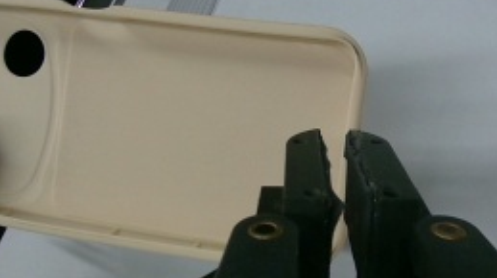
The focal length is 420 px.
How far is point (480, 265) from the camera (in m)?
0.062
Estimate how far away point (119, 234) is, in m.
0.145
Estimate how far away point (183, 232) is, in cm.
14.9
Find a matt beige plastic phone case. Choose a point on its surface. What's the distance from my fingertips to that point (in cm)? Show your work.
Where the fingertips would meet: pixel (331, 163), depth: about 11.2 cm
Matt beige plastic phone case: pixel (133, 108), depth: about 14.9 cm
Ahead = object depth - fingertip depth = 14.9 - 11.2 = 3.7 cm
Right of the fingertips: about -6.8 cm
Down from the fingertips: about -1.8 cm
Straight-line distance = sqrt(ahead^2 + right^2 + down^2) = sqrt(3.7^2 + (-6.8)^2 + (-1.8)^2) = 7.9 cm
